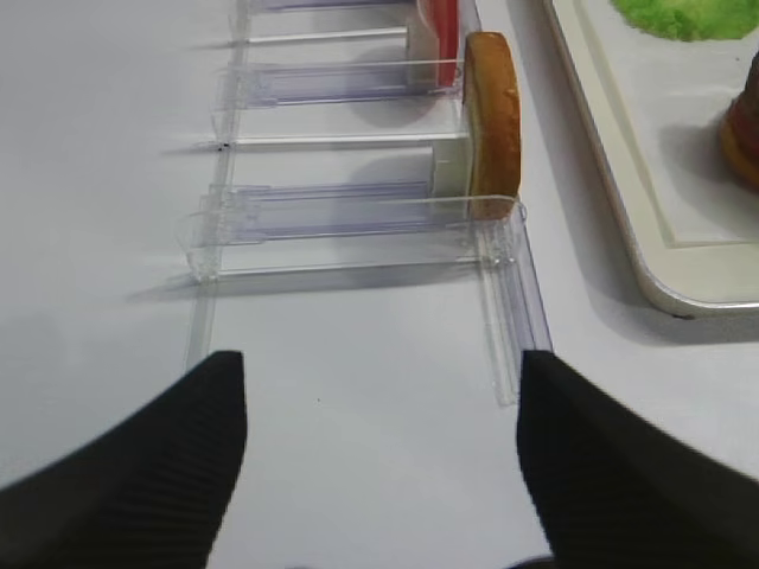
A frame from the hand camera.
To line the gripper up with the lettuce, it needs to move 220 mm right.
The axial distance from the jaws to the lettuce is 341 mm.
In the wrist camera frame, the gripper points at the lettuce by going up.
